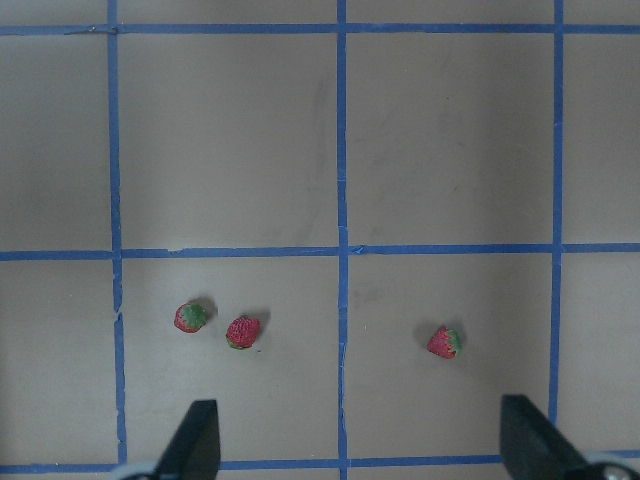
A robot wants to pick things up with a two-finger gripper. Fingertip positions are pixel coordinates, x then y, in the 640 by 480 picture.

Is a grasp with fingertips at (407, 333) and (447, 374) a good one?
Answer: No

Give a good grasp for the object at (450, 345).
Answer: [[423, 319], [461, 362]]

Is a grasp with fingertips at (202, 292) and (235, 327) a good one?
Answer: No

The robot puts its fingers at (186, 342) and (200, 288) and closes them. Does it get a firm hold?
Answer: Yes

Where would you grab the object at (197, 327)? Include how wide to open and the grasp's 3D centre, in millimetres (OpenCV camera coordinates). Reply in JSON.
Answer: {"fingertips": [[176, 297], [209, 333]], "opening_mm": 52, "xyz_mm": [-138, 80, 499]}

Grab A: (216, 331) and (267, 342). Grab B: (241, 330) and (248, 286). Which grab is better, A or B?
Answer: A

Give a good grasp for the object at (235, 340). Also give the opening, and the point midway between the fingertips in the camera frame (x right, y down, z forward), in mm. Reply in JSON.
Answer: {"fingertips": [[222, 319], [265, 341]], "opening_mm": 52, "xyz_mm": [-84, 96, 501]}

